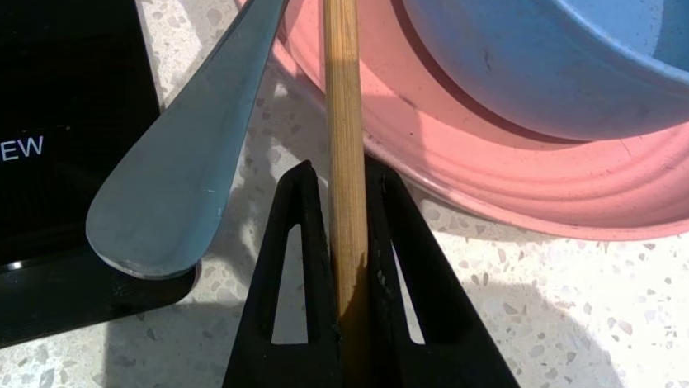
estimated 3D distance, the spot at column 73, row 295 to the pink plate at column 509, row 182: 11.3 centimetres
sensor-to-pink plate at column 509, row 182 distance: 14.9 centimetres
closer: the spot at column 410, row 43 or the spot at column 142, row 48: the spot at column 142, row 48
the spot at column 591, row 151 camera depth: 15.8 centimetres
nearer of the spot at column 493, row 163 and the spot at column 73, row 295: the spot at column 73, row 295
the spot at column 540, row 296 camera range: 15.7 centimetres
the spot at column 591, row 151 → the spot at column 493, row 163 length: 3.1 centimetres
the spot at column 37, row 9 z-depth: 12.7 centimetres
